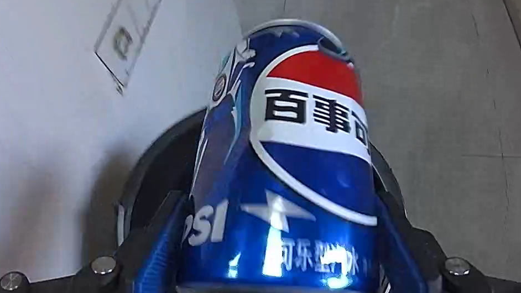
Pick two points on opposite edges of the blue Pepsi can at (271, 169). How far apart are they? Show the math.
True size ~ 5.9 cm
Edges: (195, 163), (372, 179)
Size in the image = sqrt((372 - 195)**2 + (179 - 163)**2) = 178 px
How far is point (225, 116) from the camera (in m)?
0.114
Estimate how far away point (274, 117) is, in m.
0.105
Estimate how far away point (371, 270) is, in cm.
9.1
